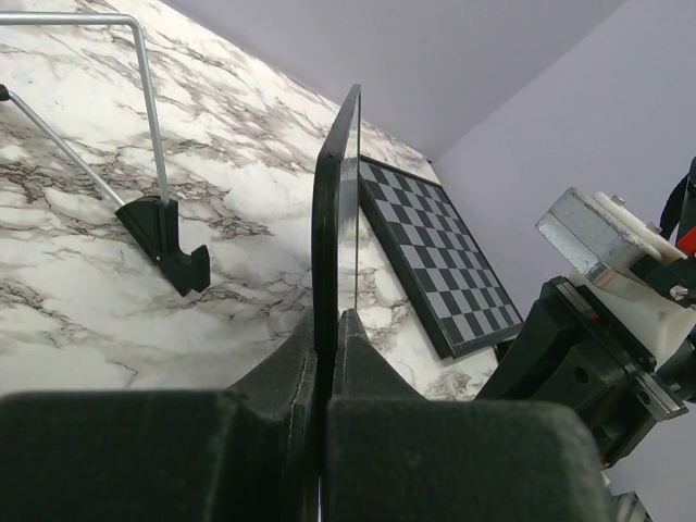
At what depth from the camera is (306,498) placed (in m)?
0.073

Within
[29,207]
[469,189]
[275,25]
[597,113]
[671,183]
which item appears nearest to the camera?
[29,207]

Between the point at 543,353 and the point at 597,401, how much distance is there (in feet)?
0.101

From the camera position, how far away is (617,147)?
0.755 metres

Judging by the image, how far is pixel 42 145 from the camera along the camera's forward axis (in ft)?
0.922

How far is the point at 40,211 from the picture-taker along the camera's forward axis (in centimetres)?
25.6

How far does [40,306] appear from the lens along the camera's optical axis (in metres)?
0.227

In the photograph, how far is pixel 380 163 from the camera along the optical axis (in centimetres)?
66.1

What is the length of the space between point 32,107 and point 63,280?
0.458ft

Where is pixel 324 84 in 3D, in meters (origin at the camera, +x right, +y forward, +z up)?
(-0.044, 0.702, 0.301)

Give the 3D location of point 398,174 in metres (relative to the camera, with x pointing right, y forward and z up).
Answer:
(0.078, 0.694, 0.149)

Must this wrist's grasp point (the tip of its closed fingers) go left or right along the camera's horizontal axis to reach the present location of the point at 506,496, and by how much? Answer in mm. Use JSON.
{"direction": "right", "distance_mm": 17}

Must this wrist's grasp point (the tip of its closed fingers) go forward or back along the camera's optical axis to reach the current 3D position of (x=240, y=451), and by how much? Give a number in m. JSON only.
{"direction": "back", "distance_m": 0.105}

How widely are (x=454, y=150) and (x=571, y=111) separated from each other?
24.9 centimetres

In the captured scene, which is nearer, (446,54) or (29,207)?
(29,207)

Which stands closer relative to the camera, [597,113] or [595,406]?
[595,406]

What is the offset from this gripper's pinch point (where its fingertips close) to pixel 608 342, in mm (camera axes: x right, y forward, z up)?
(124, 44, -16)

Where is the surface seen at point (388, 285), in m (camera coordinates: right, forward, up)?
(0.045, 0.511, -0.023)

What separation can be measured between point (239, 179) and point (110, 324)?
0.209 metres

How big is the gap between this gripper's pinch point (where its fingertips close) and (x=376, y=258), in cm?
38.3

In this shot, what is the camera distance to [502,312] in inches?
27.04

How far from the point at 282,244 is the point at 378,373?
1.083ft

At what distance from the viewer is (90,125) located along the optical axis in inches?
12.59

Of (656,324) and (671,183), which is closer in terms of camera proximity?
(656,324)

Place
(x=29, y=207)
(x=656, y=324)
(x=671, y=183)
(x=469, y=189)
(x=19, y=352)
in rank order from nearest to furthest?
(x=656, y=324)
(x=19, y=352)
(x=29, y=207)
(x=671, y=183)
(x=469, y=189)

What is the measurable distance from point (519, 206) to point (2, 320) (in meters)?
0.840

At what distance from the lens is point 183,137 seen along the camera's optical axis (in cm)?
39.0
